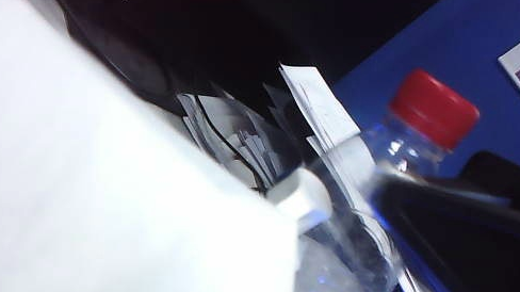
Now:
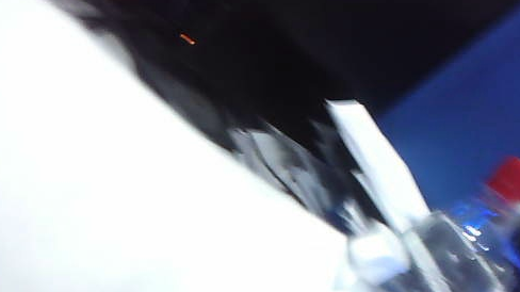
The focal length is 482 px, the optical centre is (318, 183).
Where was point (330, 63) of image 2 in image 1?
[282, 23]
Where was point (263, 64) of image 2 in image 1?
[209, 22]
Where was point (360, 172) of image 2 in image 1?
[311, 133]
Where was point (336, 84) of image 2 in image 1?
[291, 49]
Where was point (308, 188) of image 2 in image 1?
[258, 153]
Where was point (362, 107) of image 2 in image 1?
[315, 70]
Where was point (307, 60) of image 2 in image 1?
[256, 18]
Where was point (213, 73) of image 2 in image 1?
[155, 29]
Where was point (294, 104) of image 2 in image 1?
[245, 67]
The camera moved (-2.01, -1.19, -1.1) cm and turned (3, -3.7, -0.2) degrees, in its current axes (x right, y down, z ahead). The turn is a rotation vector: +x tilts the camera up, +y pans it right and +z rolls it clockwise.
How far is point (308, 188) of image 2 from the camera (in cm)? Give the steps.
Match in image 1: (258, 153)
Lens distortion: small
Corrected for the turn = (258, 153) rotated by (-3, 3.7, 0.2) degrees = (290, 178)
Shift in x = 290 − 308 = -18 px
Pixels from centre = 290 − 318 = -28 px
Depth = (focal length × move right − pixels from centre × move ahead) ÷ shift = (482 × (-2.01) − (-28) × (-1.1)) ÷ (-18) = (-968.82 − 30.8) ÷ (-18) = -999.62 ÷ (-18) = 55.5 cm
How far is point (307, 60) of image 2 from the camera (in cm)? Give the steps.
Match in image 1: (256, 18)
Lens distortion: small
Corrected for the turn = (256, 18) rotated by (-3, 3.7, 0.2) degrees = (289, 46)
Shift in x = 289 − 307 = -18 px
Pixels from centre = 289 − 318 = -29 px
Depth = (focal length × move right − pixels from centre × move ahead) ÷ shift = (482 × (-2.01) − (-29) × (-1.1)) ÷ (-18) = (-968.82 − 31.9) ÷ (-18) = -1000.72 ÷ (-18) = 55.6 cm
